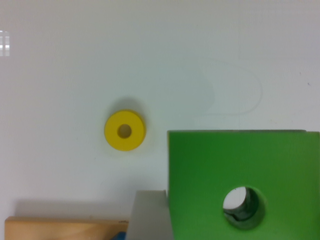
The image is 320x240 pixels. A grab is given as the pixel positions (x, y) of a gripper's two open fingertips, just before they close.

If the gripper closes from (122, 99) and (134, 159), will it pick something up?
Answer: Yes

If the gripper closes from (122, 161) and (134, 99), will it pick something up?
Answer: Yes

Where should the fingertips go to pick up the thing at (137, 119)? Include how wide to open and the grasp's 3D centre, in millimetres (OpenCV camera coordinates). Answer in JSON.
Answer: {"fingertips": [[112, 104], [139, 156]], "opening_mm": 67, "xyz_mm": [-40, 13, 353]}

